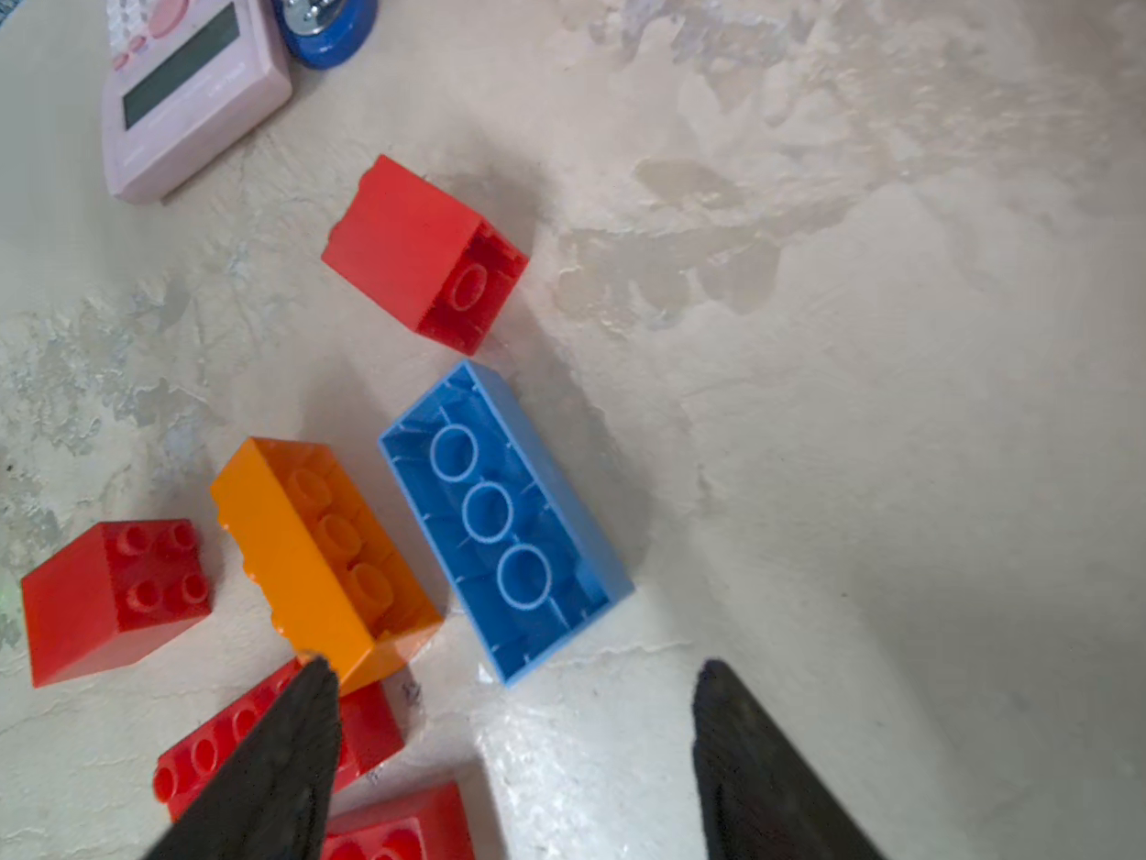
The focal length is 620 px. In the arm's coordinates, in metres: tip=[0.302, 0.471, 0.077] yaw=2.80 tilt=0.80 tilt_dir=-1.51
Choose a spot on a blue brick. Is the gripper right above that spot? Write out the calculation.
Blue brick: at (503, 523)
Going straight down, the gripper lands at: (615, 641)
Error right in the picture ≈ -0.023 m
Error up in the picture ≈ 0.027 m
Picture right, in the arm's axes = (cos(yaw), sin(yaw)) = (cos(2.80), sin(2.80)) = (-0.942, 0.335)
Picture up, in the arm's axes = (-sin(yaw), cos(yaw)) = (-0.335, -0.942)
Move = error right × picture right + error up × picture up = -0.023 × (-0.942, 0.335) + 0.027 × (-0.335, -0.942) = (0.013, -0.033) m
New position = tip + move = (0.302, 0.471) + (0.013, -0.033) = (0.315, 0.438) m
Length of the move = √(0.013² + (-0.033)²) = 0.035 m
Lined up (within 0.02 m)? 0.035 ≥ 0.02, so no
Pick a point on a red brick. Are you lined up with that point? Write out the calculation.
Red brick: at (424, 250)
Going straight down, the gripper lands at: (615, 641)
Error right in the picture ≈ -0.038 m
Error up in the picture ≈ 0.088 m
Picture right, in the arm's axes = (cos(yaw), sin(yaw)) = (cos(2.80), sin(2.80)) = (-0.942, 0.335)
Picture up, in the arm's axes = (-sin(yaw), cos(yaw)) = (-0.335, -0.942)
Move = error right × picture right + error up × picture up = -0.038 × (-0.942, 0.335) + 0.088 × (-0.335, -0.942) = (0.006, -0.096) m
New position = tip + move = (0.302, 0.471) + (0.006, -0.096) = (0.308, 0.375) m
Length of the move = √(0.006² + (-0.096)²) = 0.096 m
Lined up (within 0.02 m)? 0.096 ≥ 0.02, so no
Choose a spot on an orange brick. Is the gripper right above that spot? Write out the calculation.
Orange brick: at (325, 551)
Going straight down, the gripper lands at: (615, 641)
Error right in the picture ≈ -0.068 m
Error up in the picture ≈ 0.019 m
Picture right, in the arm's axes = (cos(yaw), sin(yaw)) = (cos(2.80), sin(2.80)) = (-0.942, 0.335)
Picture up, in the arm's axes = (-sin(yaw), cos(yaw)) = (-0.335, -0.942)
Move = error right × picture right + error up × picture up = -0.068 × (-0.942, 0.335) + 0.019 × (-0.335, -0.942) = (0.058, -0.041) m
New position = tip + move = (0.302, 0.471) + (0.058, -0.041) = (0.360, 0.430) m
Length of the move = √(0.058² + (-0.041)²) = 0.071 m
Lined up (within 0.02 m)? 0.071 ≥ 0.02, so no
